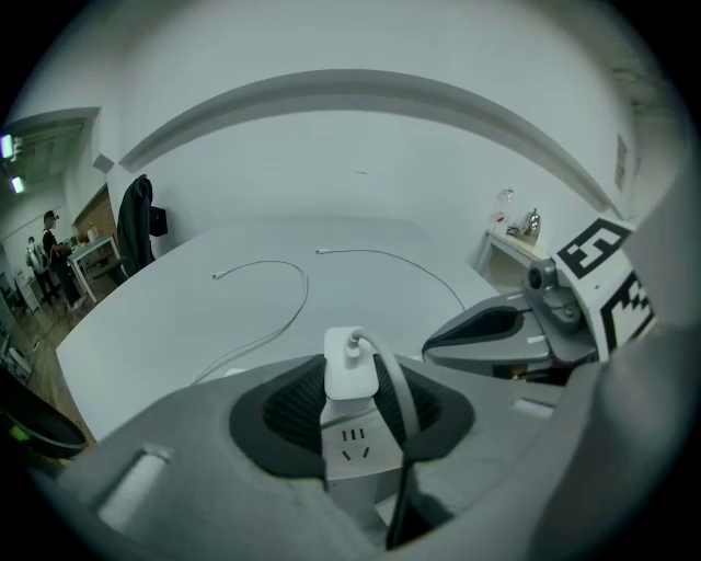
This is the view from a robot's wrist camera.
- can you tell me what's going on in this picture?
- a gripper is holding a white charger and a power strip with a cable plugged in, over a white table with white cables on it, while another gripper with a black and white marker sits to the right and people stand in the background on the left.
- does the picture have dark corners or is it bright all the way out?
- the corners are dark, with the image fading to black around a round fisheye view.
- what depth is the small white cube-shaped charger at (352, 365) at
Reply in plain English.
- Depth: 10.5 cm.
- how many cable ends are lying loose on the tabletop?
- there are two loose cable ends on the tabletop.
